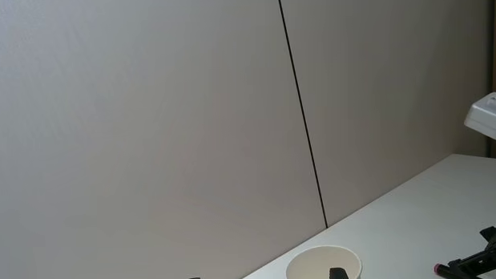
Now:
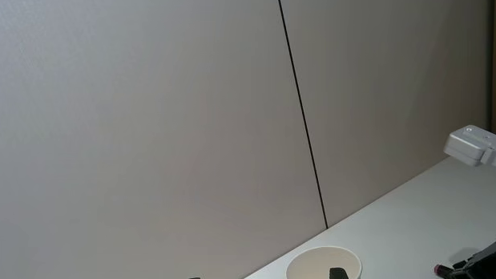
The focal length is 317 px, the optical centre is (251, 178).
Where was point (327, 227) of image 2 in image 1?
[327, 226]
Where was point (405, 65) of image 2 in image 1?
[405, 64]
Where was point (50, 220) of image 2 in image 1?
[49, 220]
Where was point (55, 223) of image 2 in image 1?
[54, 222]
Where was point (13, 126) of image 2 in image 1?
[12, 125]
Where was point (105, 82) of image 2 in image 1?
[104, 81]
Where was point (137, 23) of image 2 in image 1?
[136, 22]
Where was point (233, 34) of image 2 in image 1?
[233, 33]
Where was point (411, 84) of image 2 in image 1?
[411, 84]
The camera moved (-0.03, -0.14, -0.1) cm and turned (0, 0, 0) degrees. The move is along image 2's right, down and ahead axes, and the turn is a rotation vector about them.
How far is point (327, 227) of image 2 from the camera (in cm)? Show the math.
Match in image 1: (327, 226)
Lens distortion: small
Without the rotation = (327, 226) rotated by (0, 0, 0) degrees = (327, 226)
Disparity in y = 226 - 227 = -1 px, too small to triangulate
Depth ~ 63.7 cm
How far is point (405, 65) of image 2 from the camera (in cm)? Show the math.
Match in image 1: (405, 64)
Lens distortion: small
Without the rotation = (405, 64) rotated by (0, 0, 0) degrees = (405, 64)
Disparity in y = 64 - 65 = -1 px, too small to triangulate
Depth ~ 64.7 cm
